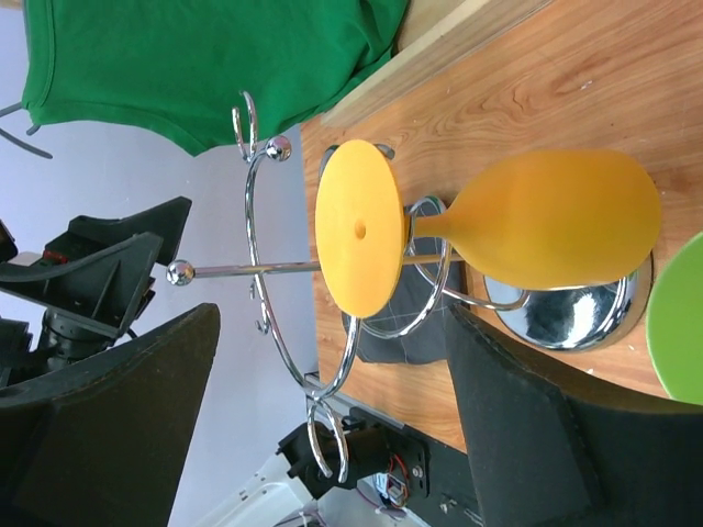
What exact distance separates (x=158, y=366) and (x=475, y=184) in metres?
0.175

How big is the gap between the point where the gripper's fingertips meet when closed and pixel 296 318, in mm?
760

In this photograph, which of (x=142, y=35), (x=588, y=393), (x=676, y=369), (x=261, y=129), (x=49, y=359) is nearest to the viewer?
(x=588, y=393)

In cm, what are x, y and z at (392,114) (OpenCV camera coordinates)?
(5.9, -19.4, 56.8)

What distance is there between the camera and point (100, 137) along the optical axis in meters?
0.738

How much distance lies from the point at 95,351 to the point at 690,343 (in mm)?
427

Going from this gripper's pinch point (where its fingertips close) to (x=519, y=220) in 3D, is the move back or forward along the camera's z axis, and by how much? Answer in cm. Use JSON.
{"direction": "forward", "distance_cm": 5.2}

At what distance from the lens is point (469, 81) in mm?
442

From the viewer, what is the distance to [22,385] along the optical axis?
0.267ft

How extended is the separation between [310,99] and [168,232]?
27.8 cm

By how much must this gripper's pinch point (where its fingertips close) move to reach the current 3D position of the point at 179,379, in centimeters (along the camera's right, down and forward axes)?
(-4.0, 1.3, -3.2)

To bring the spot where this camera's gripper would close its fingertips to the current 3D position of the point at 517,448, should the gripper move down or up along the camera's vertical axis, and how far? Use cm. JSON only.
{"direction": "down", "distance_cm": 2.0}

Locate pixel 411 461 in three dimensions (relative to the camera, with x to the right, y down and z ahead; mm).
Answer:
(83, 266, 563)

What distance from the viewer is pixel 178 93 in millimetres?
535

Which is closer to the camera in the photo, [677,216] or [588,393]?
[588,393]

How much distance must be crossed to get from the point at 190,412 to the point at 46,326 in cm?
32.7

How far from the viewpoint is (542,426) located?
0.077m

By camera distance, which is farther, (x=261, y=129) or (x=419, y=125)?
(x=261, y=129)

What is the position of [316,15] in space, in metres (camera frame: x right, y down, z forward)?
(-0.038, -0.297, 0.515)

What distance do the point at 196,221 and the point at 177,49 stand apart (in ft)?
1.181

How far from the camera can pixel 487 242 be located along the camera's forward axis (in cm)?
20.6

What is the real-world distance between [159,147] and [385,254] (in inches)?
29.29

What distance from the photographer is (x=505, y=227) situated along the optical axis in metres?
0.202

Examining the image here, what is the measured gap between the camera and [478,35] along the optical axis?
0.402 meters

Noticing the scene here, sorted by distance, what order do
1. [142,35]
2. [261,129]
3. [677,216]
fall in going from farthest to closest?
[261,129] → [142,35] → [677,216]

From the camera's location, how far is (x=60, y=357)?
38.1 centimetres

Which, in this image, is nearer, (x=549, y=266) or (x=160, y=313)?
(x=549, y=266)
